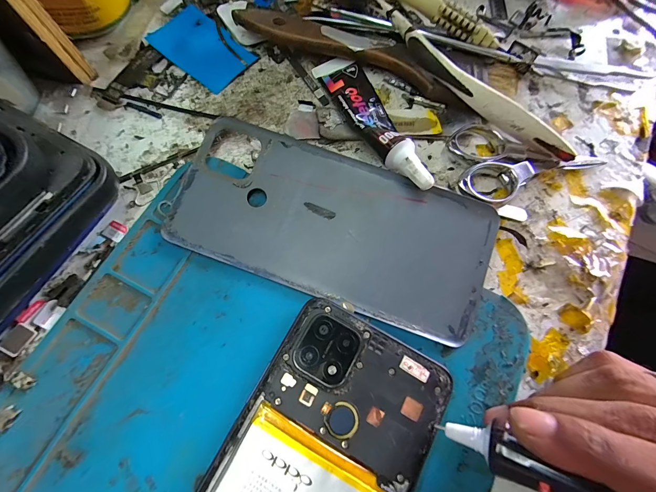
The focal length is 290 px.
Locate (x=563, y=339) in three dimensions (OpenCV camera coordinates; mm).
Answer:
(113, 45, 141)

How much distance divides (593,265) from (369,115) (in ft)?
0.463

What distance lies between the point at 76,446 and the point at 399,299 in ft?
0.494

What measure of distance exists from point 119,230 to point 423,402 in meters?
0.164

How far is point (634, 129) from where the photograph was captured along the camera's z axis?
0.183 meters

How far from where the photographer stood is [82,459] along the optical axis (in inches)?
4.67

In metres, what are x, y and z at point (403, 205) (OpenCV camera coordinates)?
(0.039, -0.021, 0.150)

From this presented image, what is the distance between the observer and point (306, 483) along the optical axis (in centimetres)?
11.2

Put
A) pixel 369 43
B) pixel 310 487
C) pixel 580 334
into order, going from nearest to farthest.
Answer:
1. pixel 310 487
2. pixel 580 334
3. pixel 369 43

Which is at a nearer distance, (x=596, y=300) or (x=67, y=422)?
(x=67, y=422)

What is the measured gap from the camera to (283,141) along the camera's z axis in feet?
0.511

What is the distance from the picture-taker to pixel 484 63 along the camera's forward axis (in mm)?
178

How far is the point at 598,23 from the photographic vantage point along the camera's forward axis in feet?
0.685

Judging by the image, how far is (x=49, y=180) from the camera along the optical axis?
4.28 inches

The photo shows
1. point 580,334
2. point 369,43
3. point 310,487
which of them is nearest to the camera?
point 310,487

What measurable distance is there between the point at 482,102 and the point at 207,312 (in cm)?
18.1

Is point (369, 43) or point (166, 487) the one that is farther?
point (369, 43)

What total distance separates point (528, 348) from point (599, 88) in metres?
0.180

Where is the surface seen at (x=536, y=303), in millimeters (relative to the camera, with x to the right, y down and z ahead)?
(104, 29, 145)

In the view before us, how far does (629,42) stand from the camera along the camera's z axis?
0.679 feet

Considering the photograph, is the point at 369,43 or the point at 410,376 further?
the point at 369,43

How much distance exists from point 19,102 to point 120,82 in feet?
0.162

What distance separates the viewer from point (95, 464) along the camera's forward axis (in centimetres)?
11.8
